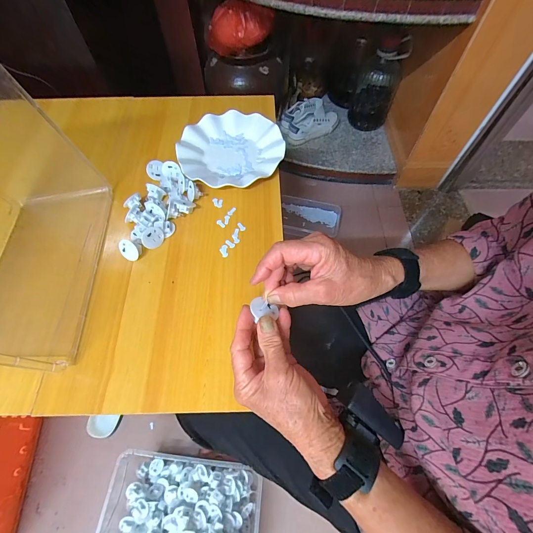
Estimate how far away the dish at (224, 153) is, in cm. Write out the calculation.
Opposite edges: (175, 148), (285, 148)
True span ≈ 19.7 cm
Span in pixels = 285 - 175 = 110 px
Focal length ≈ 290 px
Distance from the camera = focal length * true span / span in pixels = 290 * 19.7 / 110 = 51.9 cm
